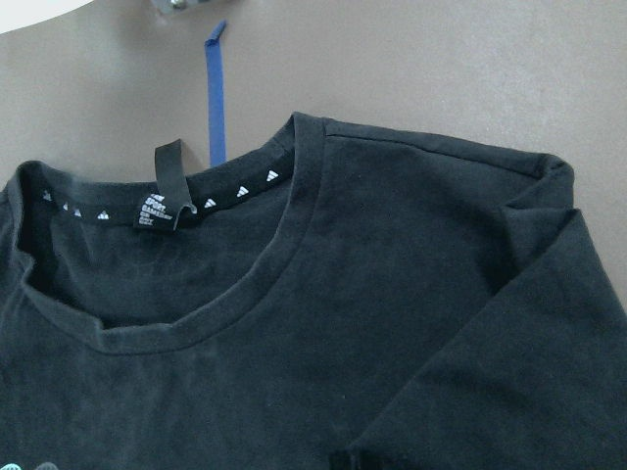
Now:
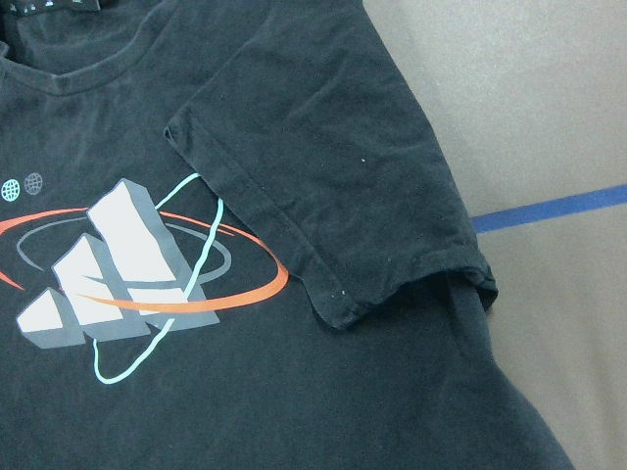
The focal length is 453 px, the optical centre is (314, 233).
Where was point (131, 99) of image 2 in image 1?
[213, 382]
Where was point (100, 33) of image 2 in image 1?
[172, 265]
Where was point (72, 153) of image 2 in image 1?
[113, 446]
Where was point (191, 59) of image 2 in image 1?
[312, 340]
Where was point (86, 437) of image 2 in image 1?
out of view
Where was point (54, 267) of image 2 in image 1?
out of view
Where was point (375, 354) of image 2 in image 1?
out of view
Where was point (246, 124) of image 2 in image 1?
out of view
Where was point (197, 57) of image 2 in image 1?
[322, 339]
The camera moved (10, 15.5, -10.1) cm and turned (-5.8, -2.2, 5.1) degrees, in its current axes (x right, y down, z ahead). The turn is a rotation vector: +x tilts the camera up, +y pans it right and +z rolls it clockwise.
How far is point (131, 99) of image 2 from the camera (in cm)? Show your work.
Same point in image 1: (213, 382)
Lens distortion: small
With the camera's turn undone = (213, 382) rotated by (5.8, 2.2, -5.1) degrees = (245, 339)
Disparity in y = 339 − 99 = 240 px
Pixels from centre = 339 − 233 = 106 px
Depth = (focal length × move down − pixels from centre × move ahead) / disparity = (453 × 15.5 − 106 × (-10.1)) / 240 = (7021.5 − (-1070.6)) / 240 = 8092.1 / 240 = 33.7 cm
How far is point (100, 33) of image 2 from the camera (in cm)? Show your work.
Same point in image 1: (172, 265)
Lens distortion: small
With the camera's turn undone = (172, 265) rotated by (5.8, 2.2, -5.1) degrees = (193, 231)
Disparity in y = 231 − 33 = 198 px
Pixels from centre = 231 − 233 = -2 px
Depth = (focal length × move down − pixels from centre × move ahead) / disparity = (453 × 15.5 − (-2) × (-10.1)) / 198 = (7021.5 − 20.2) / 198 = 7001.3 / 198 = 35.4 cm
